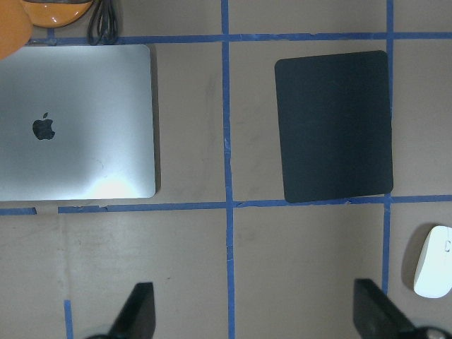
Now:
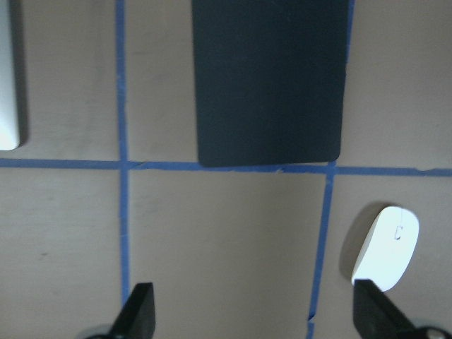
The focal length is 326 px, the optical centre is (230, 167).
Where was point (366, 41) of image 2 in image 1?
[405, 102]
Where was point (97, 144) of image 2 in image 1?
[210, 190]
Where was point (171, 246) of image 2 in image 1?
[266, 267]
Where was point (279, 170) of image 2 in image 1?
[347, 202]
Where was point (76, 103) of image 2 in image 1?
[196, 161]
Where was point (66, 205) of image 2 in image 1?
[186, 238]
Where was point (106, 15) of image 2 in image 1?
[217, 99]
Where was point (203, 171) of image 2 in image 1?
[288, 206]
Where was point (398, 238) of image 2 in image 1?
[448, 250]
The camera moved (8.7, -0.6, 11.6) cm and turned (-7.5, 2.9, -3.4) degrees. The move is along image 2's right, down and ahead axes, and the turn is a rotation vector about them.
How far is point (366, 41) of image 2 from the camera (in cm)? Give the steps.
Same point in image 1: (405, 102)
Lens distortion: small
Corrected for the turn = (405, 102) rotated by (7.5, -2.9, 3.4) degrees = (394, 69)
Shift in x = 394 − 366 = 28 px
Pixels from centre = 394 − 230 = 164 px
Depth = (focal length × move right − pixels from centre × move ahead) / shift = (326 × 8.7 − 164 × 11.6) / 28 = (2836.2 − 1902.4) / 28 = 933.8 / 28 = 33.4 cm
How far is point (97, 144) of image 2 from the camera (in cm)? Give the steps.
Same point in image 1: (210, 190)
Lens distortion: small
Corrected for the turn = (210, 190) rotated by (7.5, -2.9, 3.4) degrees = (193, 146)
Shift in x = 193 − 97 = 96 px
Pixels from centre = 193 − 230 = -37 px
Depth = (focal length × move right − pixels from centre × move ahead) / shift = (326 × 8.7 − (-37) × 11.6) / 96 = (2836.2 − (-429.2)) / 96 = 3265.4 / 96 = 34.0 cm
